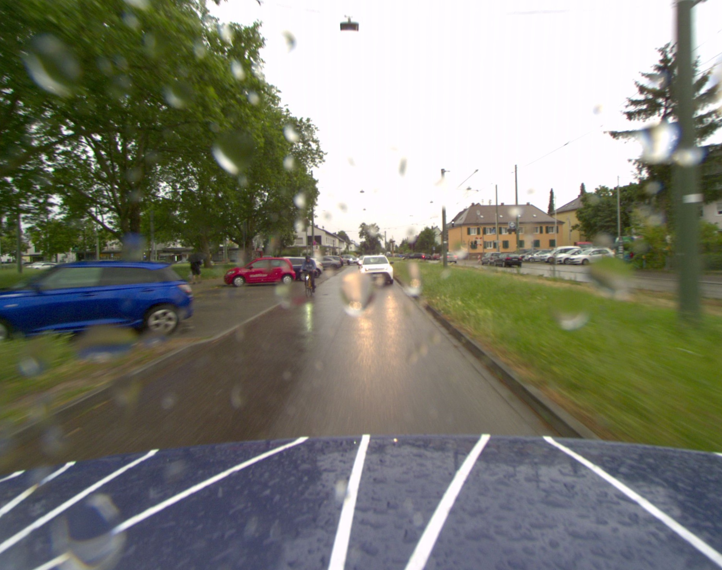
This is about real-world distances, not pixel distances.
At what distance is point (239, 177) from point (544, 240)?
65.2 m

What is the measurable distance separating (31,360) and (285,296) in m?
9.71

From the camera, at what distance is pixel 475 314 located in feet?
25.3

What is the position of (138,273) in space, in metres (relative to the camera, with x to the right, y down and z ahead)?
(-4.31, -0.24, 6.92)

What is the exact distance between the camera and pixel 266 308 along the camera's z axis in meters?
11.5

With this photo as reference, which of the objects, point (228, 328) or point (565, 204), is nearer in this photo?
point (228, 328)

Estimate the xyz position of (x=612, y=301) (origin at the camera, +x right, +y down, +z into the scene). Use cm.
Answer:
(645, 42, 902)

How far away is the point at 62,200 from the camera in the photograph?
24.1 meters

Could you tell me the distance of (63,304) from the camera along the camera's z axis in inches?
246

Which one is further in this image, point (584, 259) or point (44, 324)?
point (584, 259)

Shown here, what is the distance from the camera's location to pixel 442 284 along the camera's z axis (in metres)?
13.1

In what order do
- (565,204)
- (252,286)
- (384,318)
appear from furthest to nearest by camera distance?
1. (565,204)
2. (252,286)
3. (384,318)

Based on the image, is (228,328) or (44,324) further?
(228,328)

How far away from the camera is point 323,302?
567 inches

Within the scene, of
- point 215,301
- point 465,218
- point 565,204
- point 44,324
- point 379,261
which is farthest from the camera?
point 565,204

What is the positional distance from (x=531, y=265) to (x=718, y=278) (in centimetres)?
1941

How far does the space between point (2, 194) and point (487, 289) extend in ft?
63.3

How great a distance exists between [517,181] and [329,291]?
34.2m

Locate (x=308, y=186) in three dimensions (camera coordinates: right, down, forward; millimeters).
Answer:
(-4811, -9044, 31866)

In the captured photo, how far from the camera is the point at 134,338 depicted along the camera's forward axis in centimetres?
752

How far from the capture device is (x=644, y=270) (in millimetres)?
23202

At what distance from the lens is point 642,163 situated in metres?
23.4

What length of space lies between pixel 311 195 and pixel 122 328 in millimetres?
27912
